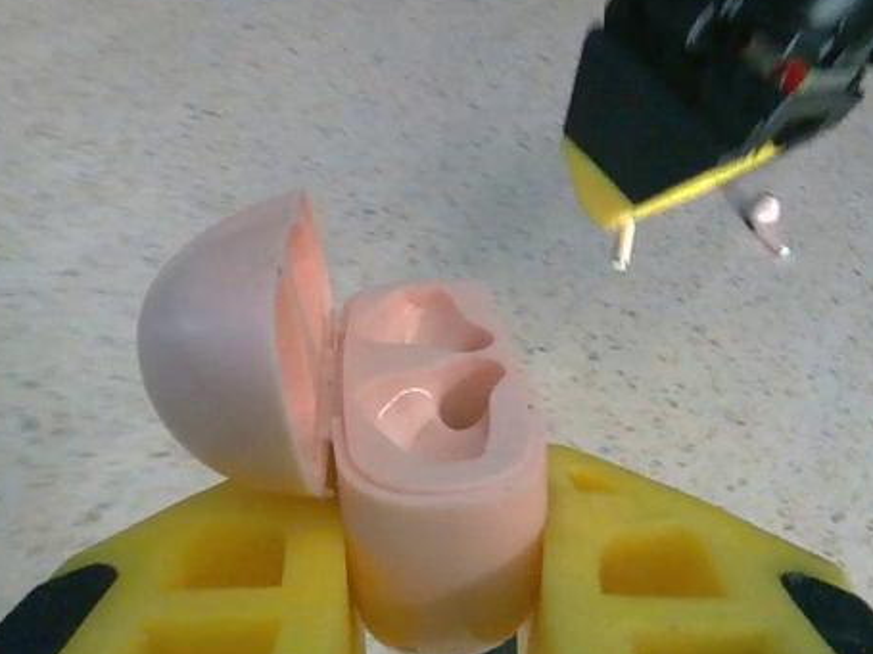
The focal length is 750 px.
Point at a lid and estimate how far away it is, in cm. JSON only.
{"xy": [236, 332], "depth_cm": 6.3}
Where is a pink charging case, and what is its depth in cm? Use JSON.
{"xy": [390, 409], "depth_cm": 7.6}
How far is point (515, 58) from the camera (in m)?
0.443
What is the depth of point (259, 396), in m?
0.062
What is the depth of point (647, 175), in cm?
22.6
